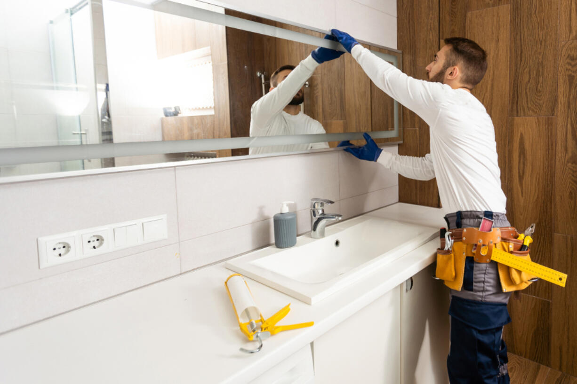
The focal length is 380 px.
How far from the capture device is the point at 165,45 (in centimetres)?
110

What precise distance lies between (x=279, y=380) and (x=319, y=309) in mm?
196

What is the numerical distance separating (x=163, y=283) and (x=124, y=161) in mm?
387

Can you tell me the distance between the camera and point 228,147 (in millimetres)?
1306

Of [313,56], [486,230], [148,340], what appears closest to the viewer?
[148,340]

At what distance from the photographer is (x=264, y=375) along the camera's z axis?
2.69 ft

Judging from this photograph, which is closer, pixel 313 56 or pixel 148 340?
pixel 148 340

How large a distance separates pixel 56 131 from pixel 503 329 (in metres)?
2.26

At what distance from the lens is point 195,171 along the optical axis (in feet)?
4.03

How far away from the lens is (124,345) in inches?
32.8

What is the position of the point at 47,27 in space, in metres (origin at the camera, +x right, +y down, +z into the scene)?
(-0.57, -0.39, 0.90)

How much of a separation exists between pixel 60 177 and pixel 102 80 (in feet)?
0.89

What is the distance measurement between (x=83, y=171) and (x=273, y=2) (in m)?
0.95

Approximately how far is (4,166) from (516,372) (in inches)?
90.5

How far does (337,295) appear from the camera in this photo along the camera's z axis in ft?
3.44

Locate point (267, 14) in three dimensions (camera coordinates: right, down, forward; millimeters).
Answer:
(-80, -659, 1411)

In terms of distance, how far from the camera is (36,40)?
2.92 ft

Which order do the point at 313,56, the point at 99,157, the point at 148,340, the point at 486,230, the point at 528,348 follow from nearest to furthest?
the point at 148,340 → the point at 99,157 → the point at 486,230 → the point at 313,56 → the point at 528,348

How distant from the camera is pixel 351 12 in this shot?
1832mm

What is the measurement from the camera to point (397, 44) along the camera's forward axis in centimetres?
219

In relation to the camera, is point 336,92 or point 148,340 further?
point 336,92

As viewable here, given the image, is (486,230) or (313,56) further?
(313,56)

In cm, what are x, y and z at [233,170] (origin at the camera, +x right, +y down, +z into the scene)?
(-19, -8, 134)
